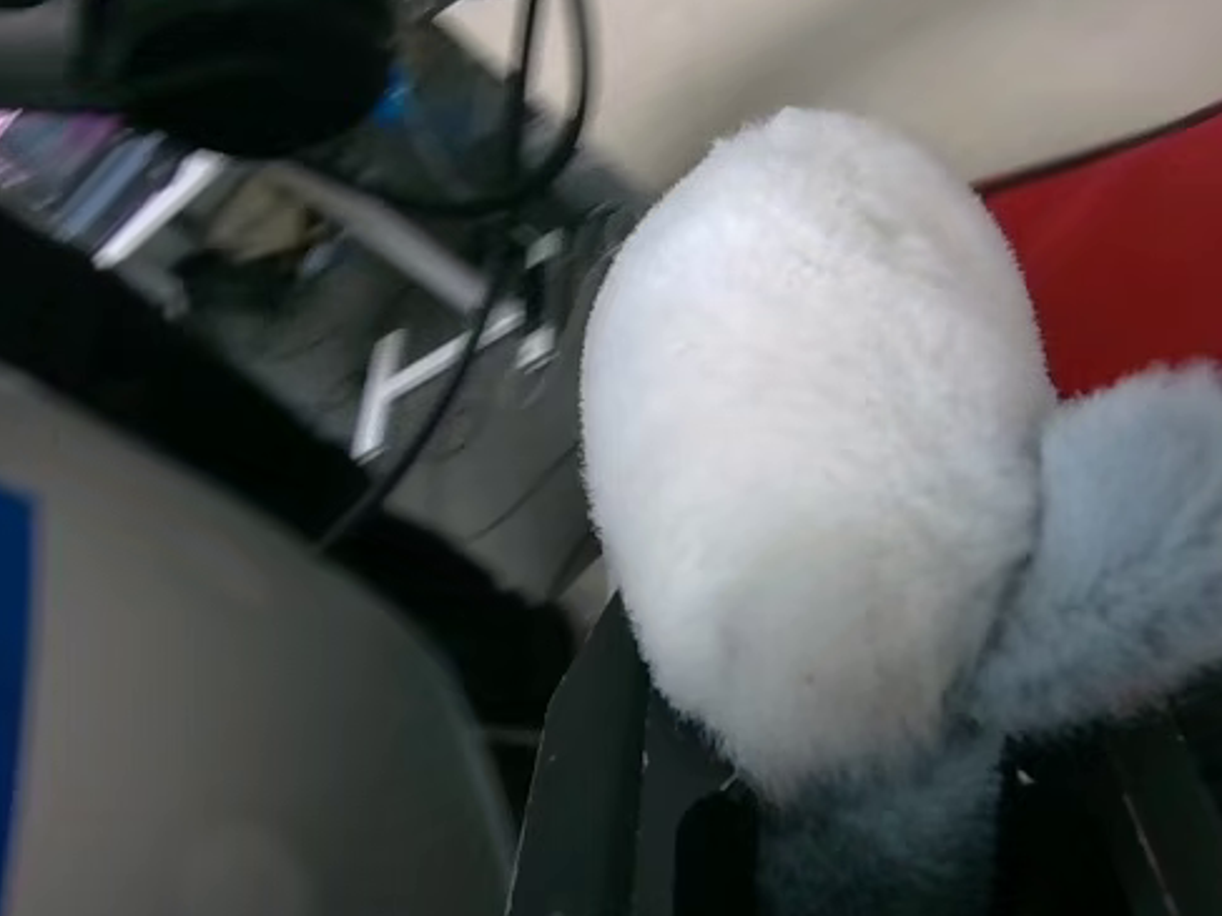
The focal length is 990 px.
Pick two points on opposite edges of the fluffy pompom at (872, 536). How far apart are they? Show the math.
Physical size ≈ 4.4 cm
Edge pixels: (606, 277), (1068, 727)
Size in pixels = √((1068 − 606)² + (727 − 277)²) = 645 px
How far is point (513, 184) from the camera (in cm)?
31.1
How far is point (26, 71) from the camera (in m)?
0.218
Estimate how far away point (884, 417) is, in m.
0.061
